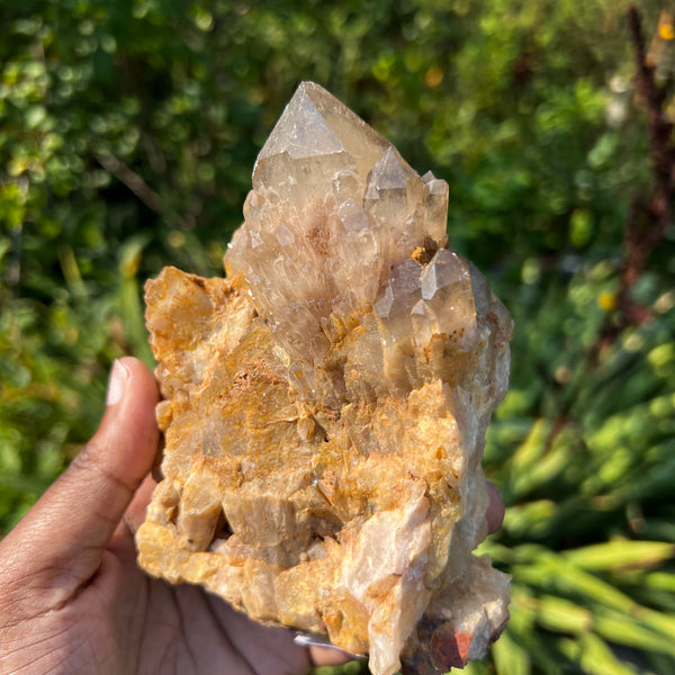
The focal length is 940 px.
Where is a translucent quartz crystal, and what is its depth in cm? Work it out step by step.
Location: (335, 407)
Edge pixels: (308, 83), (376, 673)
Apparent size = √((376 - 308)² + (673 - 83)²) = 594 px
Physical size ≈ 16.0 cm
Depth = focal length × physical size / apparent size = 940 × 16.0 / 594 = 25.3 cm
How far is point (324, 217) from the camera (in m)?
0.243
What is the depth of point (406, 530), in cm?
24.3
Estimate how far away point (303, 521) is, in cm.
26.3
